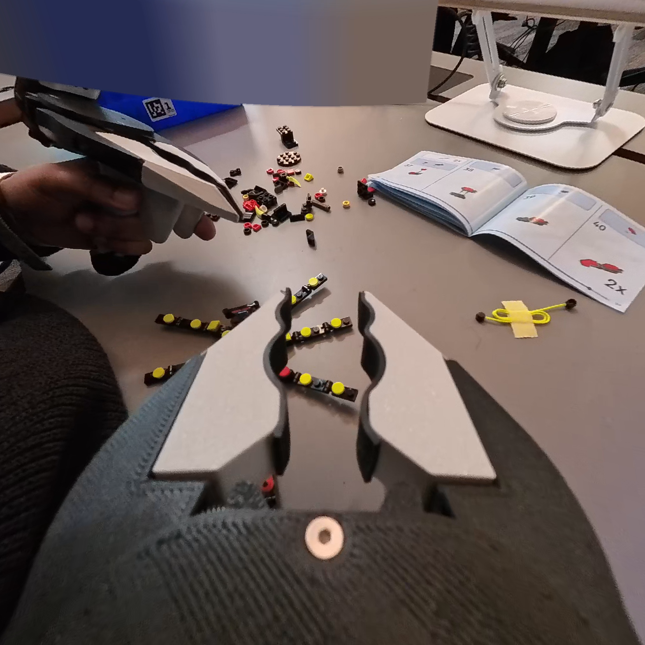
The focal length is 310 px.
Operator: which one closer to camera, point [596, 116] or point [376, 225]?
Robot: Point [376, 225].
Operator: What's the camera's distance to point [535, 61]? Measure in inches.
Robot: Approx. 62.4 inches.
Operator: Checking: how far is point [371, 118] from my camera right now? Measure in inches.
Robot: Approx. 18.2 inches.
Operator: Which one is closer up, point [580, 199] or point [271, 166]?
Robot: Point [580, 199].
